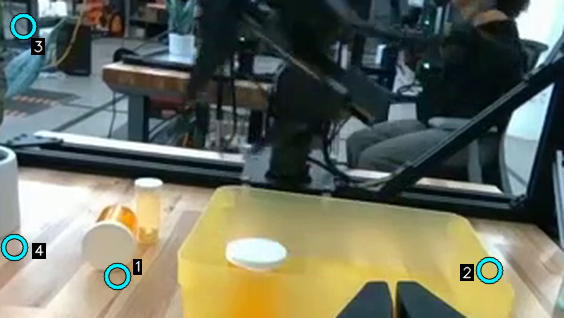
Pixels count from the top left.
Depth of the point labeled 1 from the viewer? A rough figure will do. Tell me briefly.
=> Looks like 517 mm.
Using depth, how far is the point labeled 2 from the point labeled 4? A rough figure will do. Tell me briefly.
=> Somewhere around 439 mm.
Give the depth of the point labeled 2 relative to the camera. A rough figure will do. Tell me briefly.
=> 442 mm, roughly.
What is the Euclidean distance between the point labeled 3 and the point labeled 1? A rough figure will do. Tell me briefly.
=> Looks like 4955 mm.
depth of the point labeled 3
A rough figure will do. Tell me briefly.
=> 4922 mm from the camera.
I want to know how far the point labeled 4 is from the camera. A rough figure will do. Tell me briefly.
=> The point labeled 4 sits about 551 mm away.
